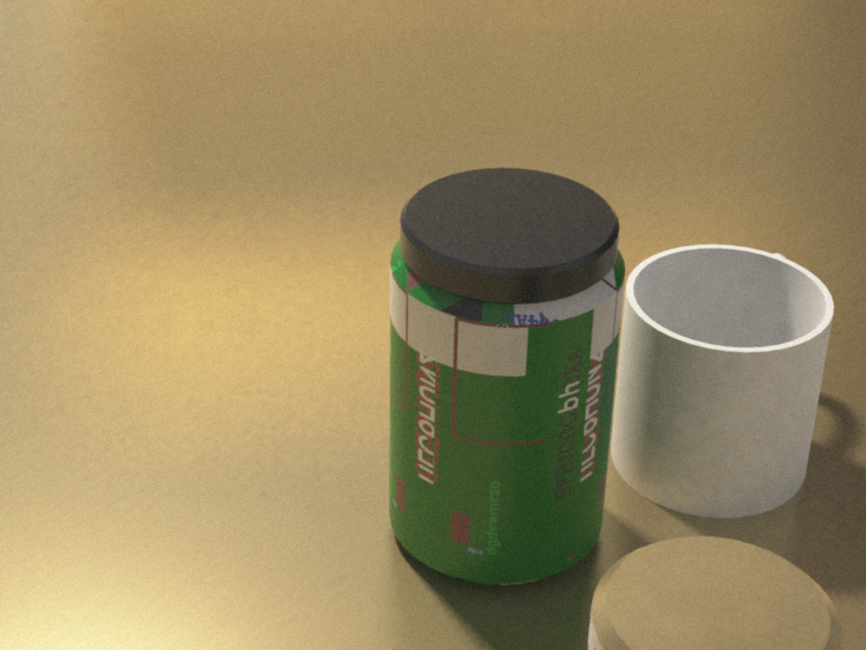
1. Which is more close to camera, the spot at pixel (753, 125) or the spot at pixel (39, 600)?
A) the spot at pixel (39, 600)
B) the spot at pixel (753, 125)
A) the spot at pixel (39, 600)
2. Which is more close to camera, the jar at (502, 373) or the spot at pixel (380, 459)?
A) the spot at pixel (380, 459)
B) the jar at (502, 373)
B) the jar at (502, 373)
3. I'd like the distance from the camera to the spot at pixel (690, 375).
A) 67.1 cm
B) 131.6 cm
A) 67.1 cm
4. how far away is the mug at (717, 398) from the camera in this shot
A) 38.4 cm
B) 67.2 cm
B) 67.2 cm
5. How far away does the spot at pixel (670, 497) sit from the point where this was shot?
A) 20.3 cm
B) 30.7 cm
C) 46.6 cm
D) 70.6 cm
D) 70.6 cm
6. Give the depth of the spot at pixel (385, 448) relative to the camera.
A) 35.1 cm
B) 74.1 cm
B) 74.1 cm
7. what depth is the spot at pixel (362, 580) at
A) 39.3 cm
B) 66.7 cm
B) 66.7 cm
